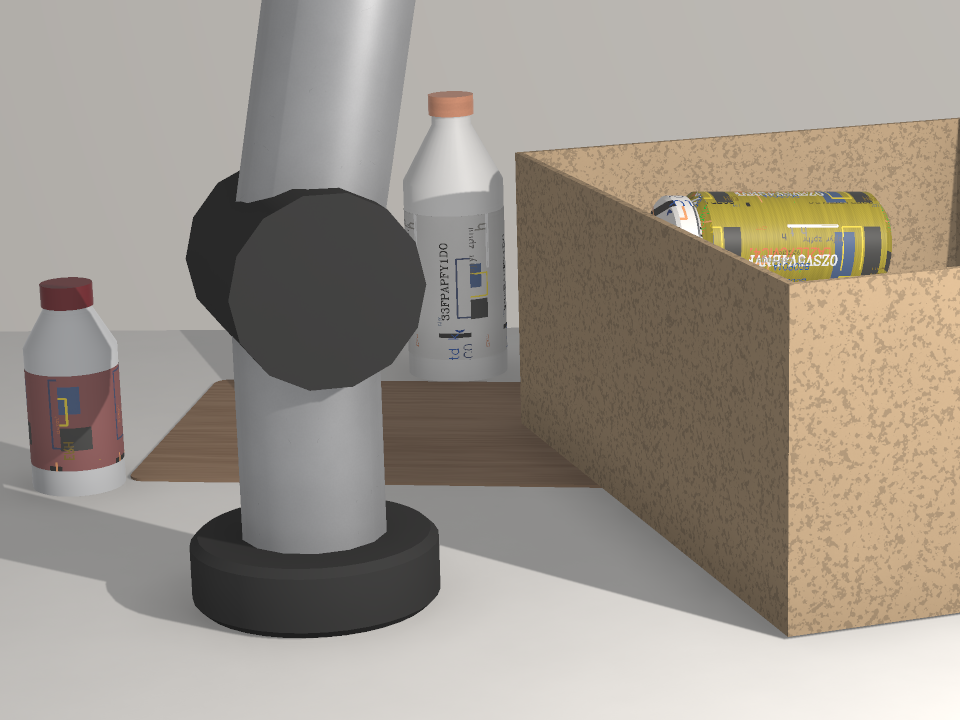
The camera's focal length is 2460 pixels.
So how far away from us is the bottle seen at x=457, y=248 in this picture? About 1.62m.
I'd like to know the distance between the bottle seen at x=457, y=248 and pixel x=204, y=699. About 0.57m.
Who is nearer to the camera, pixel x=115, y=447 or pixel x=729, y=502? Pixel x=729, y=502.
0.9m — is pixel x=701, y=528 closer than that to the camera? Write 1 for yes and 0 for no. 0
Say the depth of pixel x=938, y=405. About 1.16m.
